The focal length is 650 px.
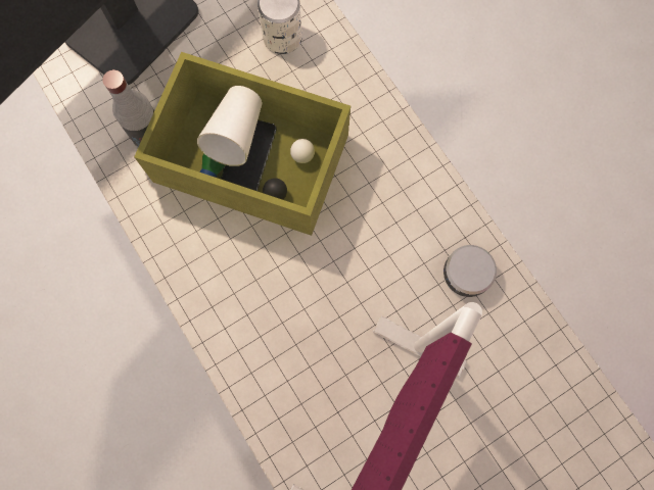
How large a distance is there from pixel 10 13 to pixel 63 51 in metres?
0.252

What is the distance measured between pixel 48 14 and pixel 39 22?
0.065 feet

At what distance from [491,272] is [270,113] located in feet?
1.579

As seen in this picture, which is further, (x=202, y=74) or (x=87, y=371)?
(x=87, y=371)

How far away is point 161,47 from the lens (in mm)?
1220

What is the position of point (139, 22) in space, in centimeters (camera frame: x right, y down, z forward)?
(-35.3, -41.9, 123.2)

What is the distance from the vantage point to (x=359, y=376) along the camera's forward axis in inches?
42.70

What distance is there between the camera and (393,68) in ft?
6.944

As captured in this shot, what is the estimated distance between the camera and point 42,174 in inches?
79.67

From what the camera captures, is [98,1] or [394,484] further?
[98,1]

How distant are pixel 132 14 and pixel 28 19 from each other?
25.3 cm

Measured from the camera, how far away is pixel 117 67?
1209 millimetres

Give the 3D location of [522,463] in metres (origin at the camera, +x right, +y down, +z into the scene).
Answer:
(0.315, 0.352, 1.052)

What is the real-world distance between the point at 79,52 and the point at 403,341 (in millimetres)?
794

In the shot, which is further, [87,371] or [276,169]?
[87,371]

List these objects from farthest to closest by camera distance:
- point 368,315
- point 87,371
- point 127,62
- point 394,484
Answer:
point 87,371 > point 127,62 > point 368,315 > point 394,484

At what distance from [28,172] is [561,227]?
1648mm

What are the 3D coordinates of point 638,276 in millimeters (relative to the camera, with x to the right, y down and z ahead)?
(929, 93, 1953)

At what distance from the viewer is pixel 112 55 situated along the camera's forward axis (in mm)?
1215

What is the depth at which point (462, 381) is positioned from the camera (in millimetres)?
1083

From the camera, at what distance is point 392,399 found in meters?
1.076

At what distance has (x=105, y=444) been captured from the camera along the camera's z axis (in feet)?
6.002

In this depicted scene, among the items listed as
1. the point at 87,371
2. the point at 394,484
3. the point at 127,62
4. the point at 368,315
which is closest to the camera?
the point at 394,484
